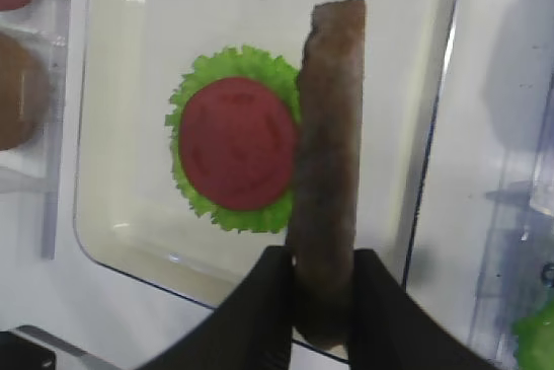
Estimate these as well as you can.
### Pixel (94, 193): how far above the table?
1.6 centimeters.

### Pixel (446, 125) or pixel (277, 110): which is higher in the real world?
Pixel (277, 110).

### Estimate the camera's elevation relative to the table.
27.8 centimeters.

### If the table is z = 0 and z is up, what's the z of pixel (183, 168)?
3.3 centimeters.

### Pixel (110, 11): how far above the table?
1.7 centimeters.

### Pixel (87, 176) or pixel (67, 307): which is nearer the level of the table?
Pixel (67, 307).

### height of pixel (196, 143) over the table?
3.2 centimeters.

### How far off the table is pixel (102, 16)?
2.1 centimeters.

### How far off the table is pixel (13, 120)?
3.5 centimeters.

